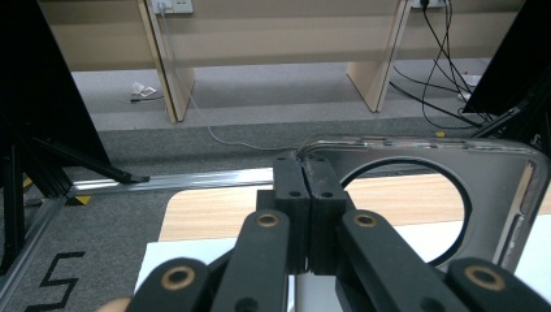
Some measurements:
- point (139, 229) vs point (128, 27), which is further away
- The farther one is point (128, 27).
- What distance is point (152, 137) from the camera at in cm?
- Point (152, 137) sits about 156 cm away.
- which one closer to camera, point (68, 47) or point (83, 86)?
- Closer: point (68, 47)
